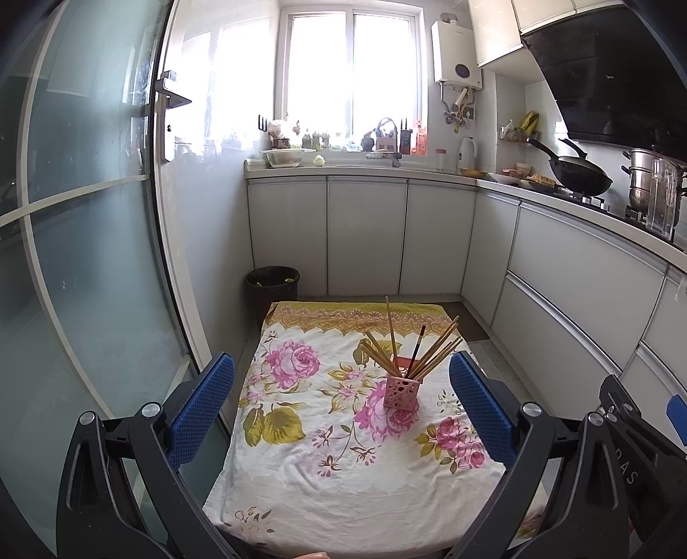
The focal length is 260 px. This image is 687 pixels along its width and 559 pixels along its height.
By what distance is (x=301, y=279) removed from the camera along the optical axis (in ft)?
4.699

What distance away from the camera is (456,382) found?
10.4 cm

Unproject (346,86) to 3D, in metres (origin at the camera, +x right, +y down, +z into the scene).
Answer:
(0.019, -1.428, 1.561)

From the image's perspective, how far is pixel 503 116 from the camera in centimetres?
126.0

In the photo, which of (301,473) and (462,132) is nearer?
(301,473)

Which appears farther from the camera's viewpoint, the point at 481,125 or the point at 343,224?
the point at 481,125

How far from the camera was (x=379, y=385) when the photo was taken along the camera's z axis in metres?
0.608

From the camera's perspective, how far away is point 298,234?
1.327m

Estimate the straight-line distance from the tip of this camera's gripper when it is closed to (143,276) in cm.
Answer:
39.5

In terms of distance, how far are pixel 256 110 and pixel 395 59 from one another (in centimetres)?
116.6

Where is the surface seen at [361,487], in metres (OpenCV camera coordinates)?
(0.031, 0.362, 0.362)

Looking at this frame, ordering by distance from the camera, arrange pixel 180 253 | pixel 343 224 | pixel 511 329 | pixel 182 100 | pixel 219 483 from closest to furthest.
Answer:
pixel 182 100, pixel 219 483, pixel 180 253, pixel 511 329, pixel 343 224

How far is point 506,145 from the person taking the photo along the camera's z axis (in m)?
1.337

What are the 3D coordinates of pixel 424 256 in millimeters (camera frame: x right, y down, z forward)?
(446, -138, 1416)

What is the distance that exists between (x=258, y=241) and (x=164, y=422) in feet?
4.420

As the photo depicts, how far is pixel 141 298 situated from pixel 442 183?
134.4cm

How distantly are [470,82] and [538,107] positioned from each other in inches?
20.05

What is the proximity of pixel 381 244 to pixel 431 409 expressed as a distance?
0.972 metres

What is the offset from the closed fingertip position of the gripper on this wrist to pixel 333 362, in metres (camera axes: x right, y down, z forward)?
(-0.027, 0.178, 0.548)

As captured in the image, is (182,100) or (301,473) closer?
(182,100)

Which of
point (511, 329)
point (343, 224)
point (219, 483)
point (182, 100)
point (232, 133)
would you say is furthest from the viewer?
point (343, 224)

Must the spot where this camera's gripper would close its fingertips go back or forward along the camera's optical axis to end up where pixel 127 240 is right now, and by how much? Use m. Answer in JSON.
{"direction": "forward", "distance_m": 0.168}

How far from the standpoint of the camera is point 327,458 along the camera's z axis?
1.379ft

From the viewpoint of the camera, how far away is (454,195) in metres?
1.270

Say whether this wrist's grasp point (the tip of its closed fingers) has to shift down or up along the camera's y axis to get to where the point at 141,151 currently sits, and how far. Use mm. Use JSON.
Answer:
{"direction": "up", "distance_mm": 243}

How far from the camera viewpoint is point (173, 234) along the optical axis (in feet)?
1.336

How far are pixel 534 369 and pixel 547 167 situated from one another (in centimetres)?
123.5
